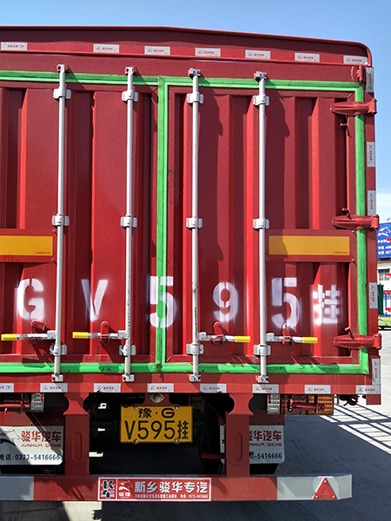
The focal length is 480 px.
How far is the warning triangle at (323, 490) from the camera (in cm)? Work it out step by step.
Edges: (313, 497), (337, 497)
Real span ≈ 14.6 cm
Span in pixels = 337 - 313 = 24 px
Distance = focal length × real span / span in pixels = 480 × 14.6 / 24 = 292.0 cm
